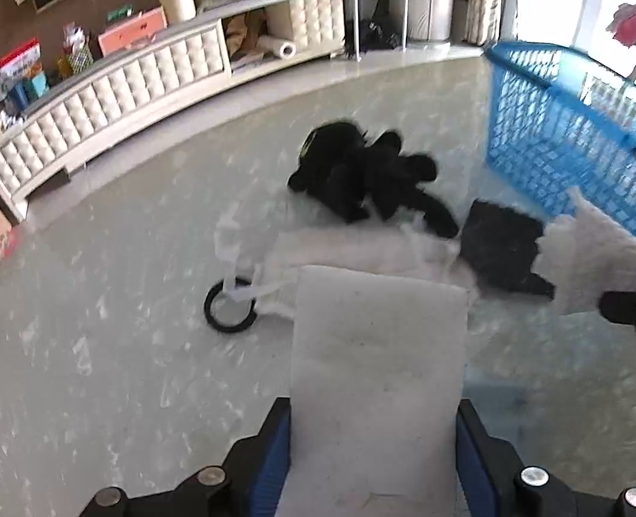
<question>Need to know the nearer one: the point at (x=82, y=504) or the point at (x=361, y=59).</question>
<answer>The point at (x=82, y=504).</answer>
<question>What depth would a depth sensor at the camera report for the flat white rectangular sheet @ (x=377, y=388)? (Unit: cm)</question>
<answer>Approx. 10.9 cm.</answer>
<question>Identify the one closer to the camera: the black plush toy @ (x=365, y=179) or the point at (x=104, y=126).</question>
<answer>The black plush toy @ (x=365, y=179).</answer>
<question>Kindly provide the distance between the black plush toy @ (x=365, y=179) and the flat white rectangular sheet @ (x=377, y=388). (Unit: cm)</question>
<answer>Approx. 22.3 cm.</answer>
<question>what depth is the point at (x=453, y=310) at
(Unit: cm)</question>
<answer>Approx. 11.6 cm.</answer>
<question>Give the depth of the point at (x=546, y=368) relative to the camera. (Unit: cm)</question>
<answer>Approx. 22.5 cm.</answer>
